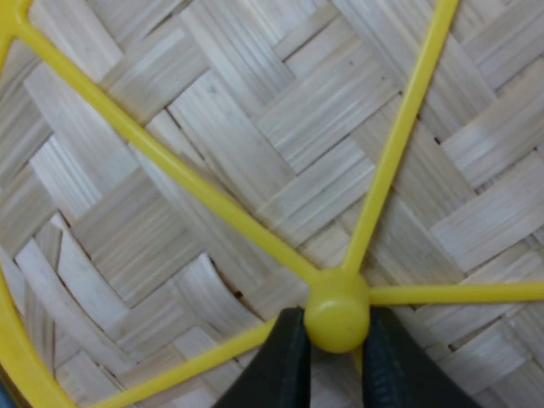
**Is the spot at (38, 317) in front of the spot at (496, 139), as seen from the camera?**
No

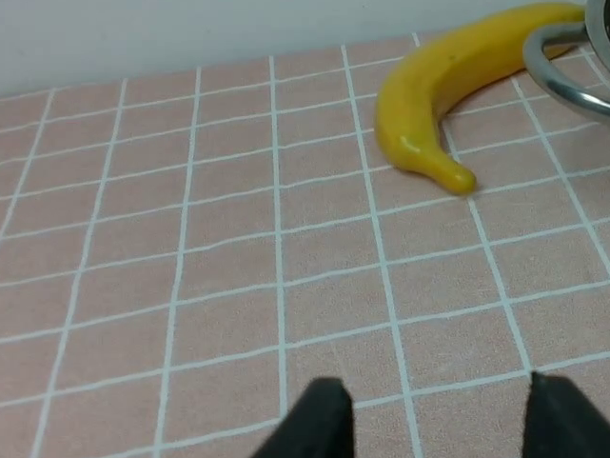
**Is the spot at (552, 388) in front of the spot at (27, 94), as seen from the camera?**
Yes

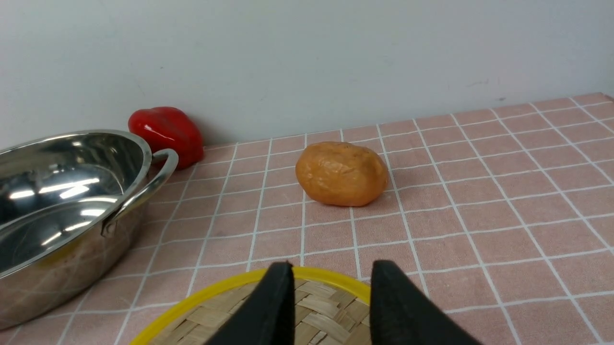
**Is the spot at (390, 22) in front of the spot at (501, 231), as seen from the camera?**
No

